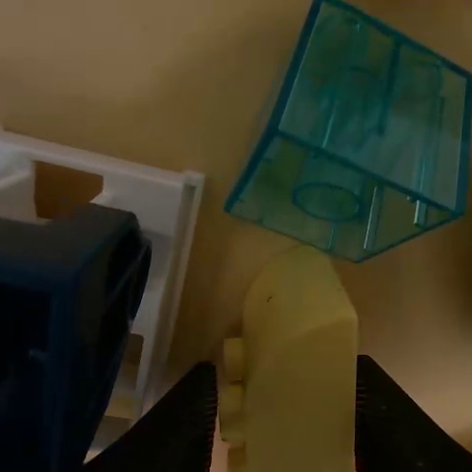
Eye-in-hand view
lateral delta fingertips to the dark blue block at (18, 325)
Left by 1.1 inches
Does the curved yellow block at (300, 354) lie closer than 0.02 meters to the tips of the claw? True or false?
False
